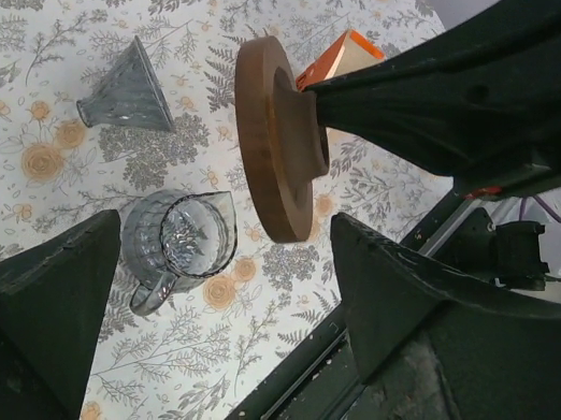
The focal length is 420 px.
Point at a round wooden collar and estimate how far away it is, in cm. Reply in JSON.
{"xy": [283, 141], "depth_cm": 17.0}
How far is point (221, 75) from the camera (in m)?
0.54
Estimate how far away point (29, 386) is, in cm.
8.2
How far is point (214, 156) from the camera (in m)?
0.51
